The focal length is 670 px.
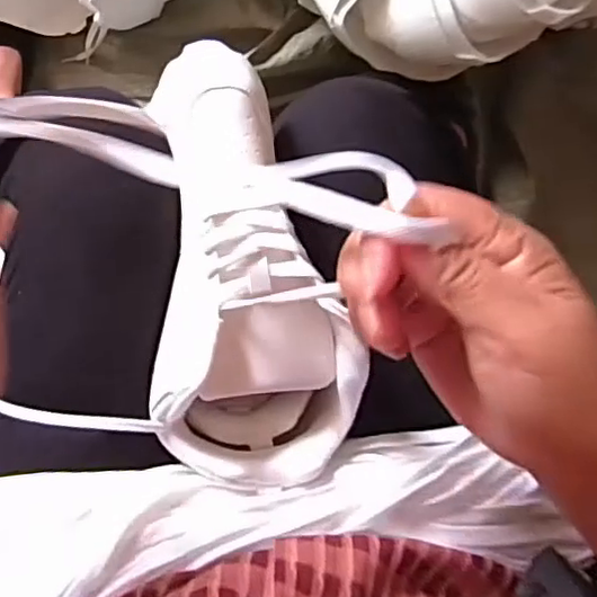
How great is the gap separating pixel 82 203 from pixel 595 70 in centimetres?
74.5

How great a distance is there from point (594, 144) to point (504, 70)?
15.1 cm

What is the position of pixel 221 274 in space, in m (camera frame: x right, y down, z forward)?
(-0.042, -0.014, 0.354)

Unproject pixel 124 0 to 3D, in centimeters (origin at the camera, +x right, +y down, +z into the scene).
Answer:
(-19.8, -34.6, 71.2)

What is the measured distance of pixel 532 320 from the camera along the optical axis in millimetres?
261

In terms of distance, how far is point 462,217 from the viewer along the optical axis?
0.272 meters

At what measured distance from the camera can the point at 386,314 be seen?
0.278 m

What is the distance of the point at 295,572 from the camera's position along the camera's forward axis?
1.013 ft

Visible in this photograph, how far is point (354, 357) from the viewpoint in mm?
384

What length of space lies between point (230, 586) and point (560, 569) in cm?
14.2

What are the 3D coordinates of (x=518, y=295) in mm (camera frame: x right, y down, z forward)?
(73, -5, 265)

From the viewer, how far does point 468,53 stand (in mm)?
697

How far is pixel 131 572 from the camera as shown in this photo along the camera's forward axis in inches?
13.79

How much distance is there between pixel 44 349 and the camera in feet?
1.177

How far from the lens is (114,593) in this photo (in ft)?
1.139
